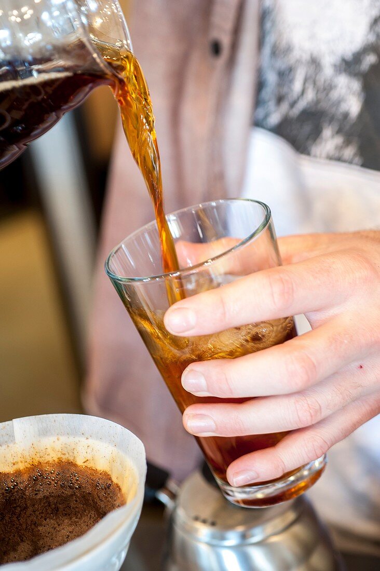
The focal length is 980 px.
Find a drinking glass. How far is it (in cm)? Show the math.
Location: (202, 269)
Edges: (179, 212), (259, 504)
Apparent span = √((259 - 179)² + (504 - 212)²) = 303 px
Physical span ≈ 15.5 cm
Distance from the camera = focal length · physical span / apparent span = 980 · 15.5 / 303 = 50.1 cm
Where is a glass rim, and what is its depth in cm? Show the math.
Location: (196, 266)
Edges: (108, 275), (270, 213)
Apparent span = √((270 - 108)² + (275 - 213)²) = 173 px
Physical span ≈ 8.4 cm
Distance from the camera = focal length · physical span / apparent span = 980 · 8.4 / 173 = 47.6 cm
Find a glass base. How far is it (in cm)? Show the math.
Location: (275, 487)
Edges: (227, 499), (322, 473)
Apparent span = √((322 - 227)² + (499 - 473)²) = 98 px
Physical span ≈ 5.2 cm
Distance from the camera = focal length · physical span / apparent span = 980 · 5.2 / 98 = 52.0 cm
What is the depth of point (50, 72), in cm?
44.9
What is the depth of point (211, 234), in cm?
55.3
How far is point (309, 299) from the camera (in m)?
0.46
